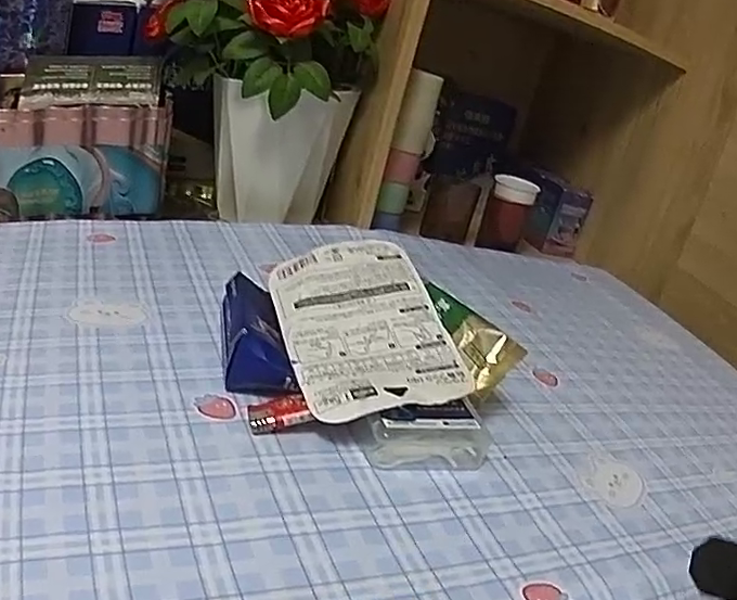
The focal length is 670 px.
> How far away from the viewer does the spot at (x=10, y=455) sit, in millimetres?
Roughly 331 millimetres from the viewpoint.
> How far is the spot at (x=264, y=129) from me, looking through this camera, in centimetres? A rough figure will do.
Roughly 75 centimetres.
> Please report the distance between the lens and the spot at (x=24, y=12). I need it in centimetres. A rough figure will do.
Maybe 74 centimetres.
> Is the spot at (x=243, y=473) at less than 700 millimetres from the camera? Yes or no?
yes
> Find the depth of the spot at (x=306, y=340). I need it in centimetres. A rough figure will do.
44 centimetres or so.
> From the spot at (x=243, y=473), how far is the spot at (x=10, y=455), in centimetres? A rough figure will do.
It's about 14 centimetres.
